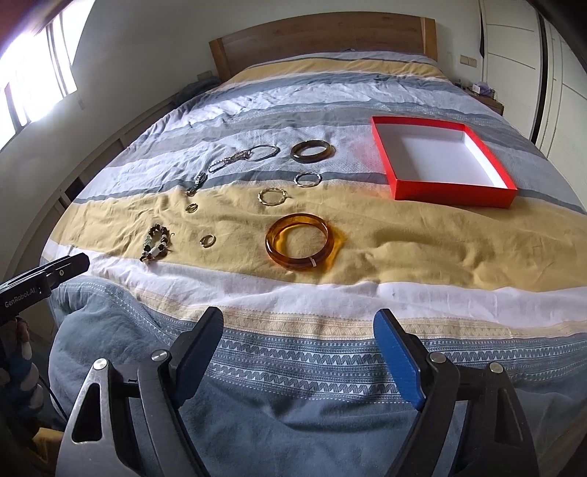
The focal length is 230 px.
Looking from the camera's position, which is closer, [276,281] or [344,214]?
[276,281]

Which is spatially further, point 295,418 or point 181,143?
point 181,143

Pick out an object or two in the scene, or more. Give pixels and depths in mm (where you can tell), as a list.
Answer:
- beaded bracelet (157,245)
- gold twisted ring (272,196)
- silver twisted ring (307,179)
- amber bangle (302,242)
- window (33,81)
- empty red box (446,191): 230 mm

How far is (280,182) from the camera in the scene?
13.06 inches

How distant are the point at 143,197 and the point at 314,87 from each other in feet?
2.547

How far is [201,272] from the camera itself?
24.4cm

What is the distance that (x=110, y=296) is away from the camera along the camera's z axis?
0.725 ft

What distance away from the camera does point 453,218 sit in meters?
0.219

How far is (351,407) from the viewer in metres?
0.137

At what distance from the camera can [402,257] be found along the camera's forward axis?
217mm

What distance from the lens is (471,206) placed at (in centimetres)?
23.6

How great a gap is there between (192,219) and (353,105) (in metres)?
0.525

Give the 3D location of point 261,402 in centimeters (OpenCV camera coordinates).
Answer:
(-3.0, 12.3, 15.1)

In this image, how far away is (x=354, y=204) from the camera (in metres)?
0.274

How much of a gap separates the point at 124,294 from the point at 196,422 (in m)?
0.192

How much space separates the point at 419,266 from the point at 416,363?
16.3cm

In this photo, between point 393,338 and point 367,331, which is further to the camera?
point 367,331

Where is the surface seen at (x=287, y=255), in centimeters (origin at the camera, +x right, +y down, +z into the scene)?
(-1.2, 0.6, 24.6)
